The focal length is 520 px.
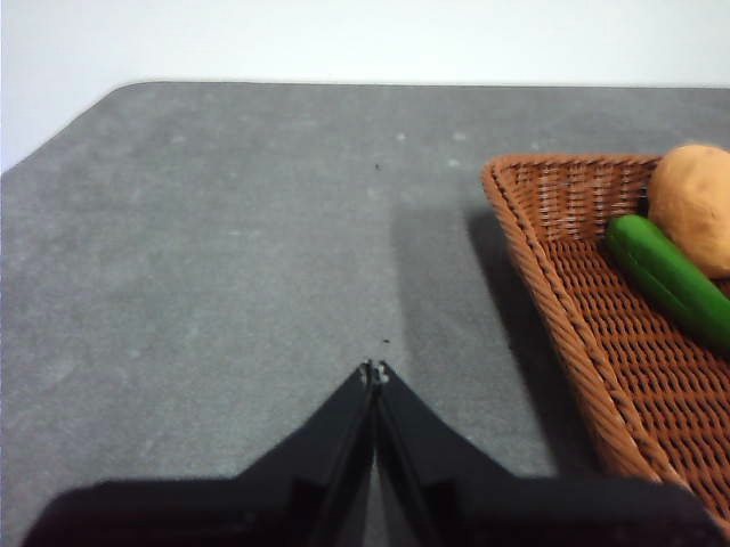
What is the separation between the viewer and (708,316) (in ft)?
0.91

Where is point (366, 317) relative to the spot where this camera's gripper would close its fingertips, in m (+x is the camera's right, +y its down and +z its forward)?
(-0.004, 0.000, 0.192)

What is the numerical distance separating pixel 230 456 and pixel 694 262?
289mm

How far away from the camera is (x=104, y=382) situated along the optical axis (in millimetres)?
277

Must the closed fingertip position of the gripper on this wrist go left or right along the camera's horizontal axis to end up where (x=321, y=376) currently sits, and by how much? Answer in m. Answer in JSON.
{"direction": "left", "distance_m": 0.029}

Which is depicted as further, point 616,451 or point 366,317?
point 366,317

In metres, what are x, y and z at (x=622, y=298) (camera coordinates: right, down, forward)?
(0.154, 0.015, 0.324)

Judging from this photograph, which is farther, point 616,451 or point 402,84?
point 402,84

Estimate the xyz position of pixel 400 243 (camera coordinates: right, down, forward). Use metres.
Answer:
(0.021, -0.024, 0.396)

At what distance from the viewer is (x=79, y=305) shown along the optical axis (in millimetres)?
328

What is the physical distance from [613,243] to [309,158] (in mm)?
300

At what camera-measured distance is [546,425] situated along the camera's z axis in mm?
259

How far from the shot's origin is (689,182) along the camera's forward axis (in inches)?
12.73

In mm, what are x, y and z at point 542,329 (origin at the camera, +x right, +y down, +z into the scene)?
(103, 34, 316)

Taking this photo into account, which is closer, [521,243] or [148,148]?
[521,243]

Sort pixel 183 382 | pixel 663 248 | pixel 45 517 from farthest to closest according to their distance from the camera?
pixel 663 248 > pixel 183 382 > pixel 45 517

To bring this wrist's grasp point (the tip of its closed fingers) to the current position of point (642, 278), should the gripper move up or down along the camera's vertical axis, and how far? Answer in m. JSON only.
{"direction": "up", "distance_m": 0.024}

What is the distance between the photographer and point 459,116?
0.62 m

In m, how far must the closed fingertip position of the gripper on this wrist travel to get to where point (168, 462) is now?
0.15

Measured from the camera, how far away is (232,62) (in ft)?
2.33

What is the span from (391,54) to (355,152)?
0.824 ft

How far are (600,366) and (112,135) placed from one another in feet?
1.79

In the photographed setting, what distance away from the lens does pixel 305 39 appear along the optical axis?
2.282 ft

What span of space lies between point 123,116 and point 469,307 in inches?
19.39

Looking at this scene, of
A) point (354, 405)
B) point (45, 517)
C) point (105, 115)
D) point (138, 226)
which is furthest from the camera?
point (105, 115)

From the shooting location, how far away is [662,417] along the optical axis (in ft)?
0.81

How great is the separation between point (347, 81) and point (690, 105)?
45.4 cm
